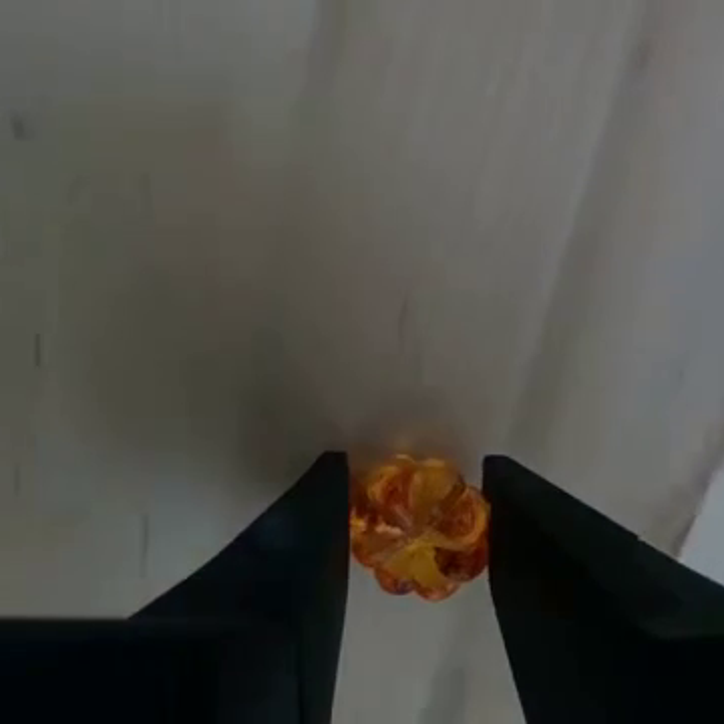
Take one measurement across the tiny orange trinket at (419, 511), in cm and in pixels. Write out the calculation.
Real span ≈ 2.1 cm
Edge pixels: (419, 455), (419, 596)
Span in the image = 596 - 455 = 141 px
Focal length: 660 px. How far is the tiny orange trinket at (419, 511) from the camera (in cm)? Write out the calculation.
Distance = focal length · real span / span in the image = 660 · 2.1 / 141 = 9.8 cm
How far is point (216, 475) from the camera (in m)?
0.098
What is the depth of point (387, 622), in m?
0.116
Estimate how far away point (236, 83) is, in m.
0.079
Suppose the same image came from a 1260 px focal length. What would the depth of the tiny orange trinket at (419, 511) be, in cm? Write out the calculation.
Distance = focal length · real span / span in the image = 1260 · 2.1 / 141 = 18.8 cm
